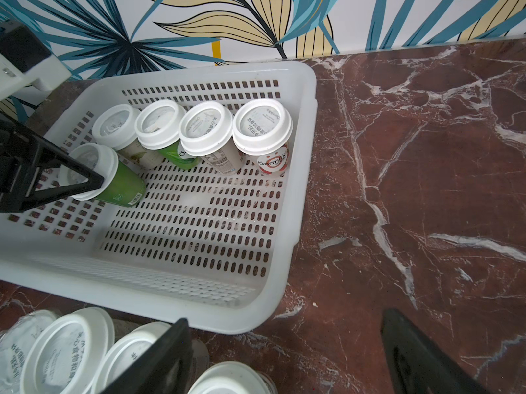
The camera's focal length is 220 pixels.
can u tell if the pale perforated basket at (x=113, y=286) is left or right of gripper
Left.
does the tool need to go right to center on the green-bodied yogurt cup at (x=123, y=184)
Nope.
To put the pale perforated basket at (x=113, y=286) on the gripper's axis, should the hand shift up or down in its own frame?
Down.
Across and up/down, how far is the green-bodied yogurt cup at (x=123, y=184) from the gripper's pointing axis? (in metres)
Left by 0.223 meters and down by 0.037 meters.
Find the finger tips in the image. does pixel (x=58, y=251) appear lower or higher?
Higher.
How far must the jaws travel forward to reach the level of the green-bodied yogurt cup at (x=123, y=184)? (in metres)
Around 0.210 meters.
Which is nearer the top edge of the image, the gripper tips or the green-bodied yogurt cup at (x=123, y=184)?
The green-bodied yogurt cup at (x=123, y=184).
